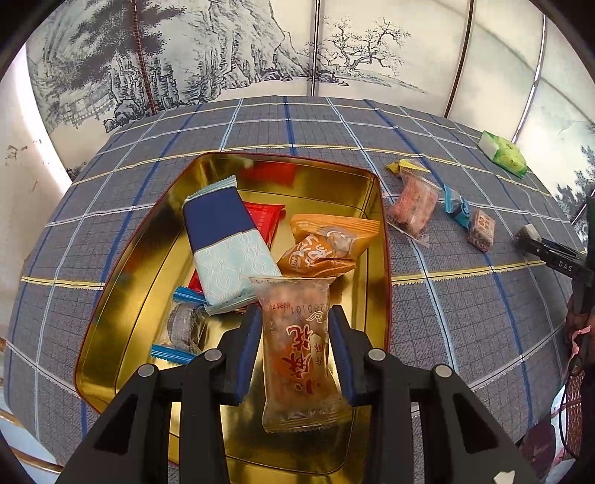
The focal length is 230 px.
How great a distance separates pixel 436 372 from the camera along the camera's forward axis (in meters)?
0.062

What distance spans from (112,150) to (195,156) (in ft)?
0.860

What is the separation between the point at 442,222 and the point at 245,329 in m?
0.243

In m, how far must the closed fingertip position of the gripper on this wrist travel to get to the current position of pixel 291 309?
0.005

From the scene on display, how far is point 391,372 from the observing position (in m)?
0.065

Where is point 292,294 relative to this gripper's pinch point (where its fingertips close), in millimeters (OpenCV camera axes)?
(-2, -11, 1)

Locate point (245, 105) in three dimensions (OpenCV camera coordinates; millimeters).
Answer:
(-113, -328, 422)

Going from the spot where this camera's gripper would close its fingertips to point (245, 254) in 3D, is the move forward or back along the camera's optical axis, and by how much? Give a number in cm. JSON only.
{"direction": "forward", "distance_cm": 2.5}

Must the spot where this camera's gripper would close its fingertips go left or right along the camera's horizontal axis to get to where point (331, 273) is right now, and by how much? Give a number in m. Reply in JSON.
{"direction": "right", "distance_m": 0.024}

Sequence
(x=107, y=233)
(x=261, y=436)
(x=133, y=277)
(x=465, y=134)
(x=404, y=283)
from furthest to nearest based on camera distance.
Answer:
(x=465, y=134) → (x=107, y=233) → (x=404, y=283) → (x=133, y=277) → (x=261, y=436)

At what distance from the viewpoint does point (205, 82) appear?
481 mm

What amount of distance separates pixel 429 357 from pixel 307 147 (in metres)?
0.291

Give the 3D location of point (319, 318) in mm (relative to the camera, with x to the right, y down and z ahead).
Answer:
(14, 37, 125)

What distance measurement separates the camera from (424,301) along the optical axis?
169 mm

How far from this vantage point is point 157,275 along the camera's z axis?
0.171m

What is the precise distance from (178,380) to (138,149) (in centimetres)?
42.9

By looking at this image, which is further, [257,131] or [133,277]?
[257,131]

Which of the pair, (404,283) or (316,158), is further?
(316,158)

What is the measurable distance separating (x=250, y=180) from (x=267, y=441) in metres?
0.227

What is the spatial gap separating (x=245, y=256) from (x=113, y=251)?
0.164m

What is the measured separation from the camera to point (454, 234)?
21.5 cm

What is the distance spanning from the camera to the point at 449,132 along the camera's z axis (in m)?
0.428

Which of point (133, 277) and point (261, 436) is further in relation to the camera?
point (133, 277)

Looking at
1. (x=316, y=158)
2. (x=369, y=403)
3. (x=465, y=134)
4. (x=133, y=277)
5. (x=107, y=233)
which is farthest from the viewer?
(x=465, y=134)

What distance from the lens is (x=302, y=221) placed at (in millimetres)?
167

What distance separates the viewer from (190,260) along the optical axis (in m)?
0.186

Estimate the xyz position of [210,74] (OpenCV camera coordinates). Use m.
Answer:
(-0.240, -0.500, 0.463)
